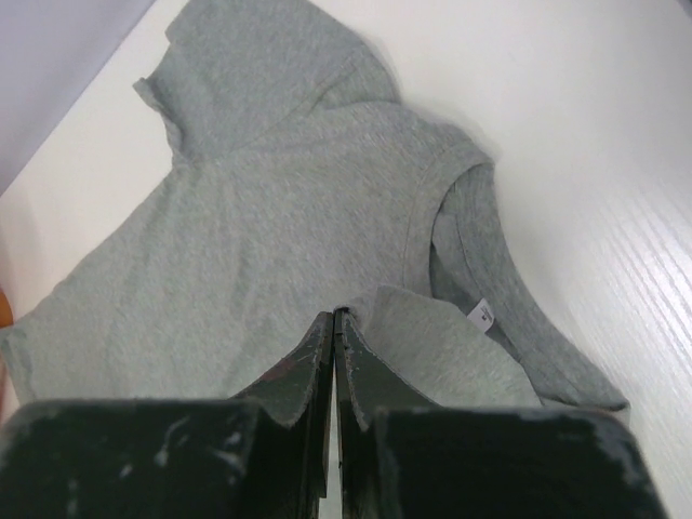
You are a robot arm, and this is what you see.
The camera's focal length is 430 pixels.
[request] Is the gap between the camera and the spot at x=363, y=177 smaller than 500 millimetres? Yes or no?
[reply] Yes
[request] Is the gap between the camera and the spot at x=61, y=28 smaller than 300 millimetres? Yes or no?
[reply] No
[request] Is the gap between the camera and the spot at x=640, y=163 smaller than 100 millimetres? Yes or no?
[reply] No
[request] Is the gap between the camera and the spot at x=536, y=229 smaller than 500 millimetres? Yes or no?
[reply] Yes
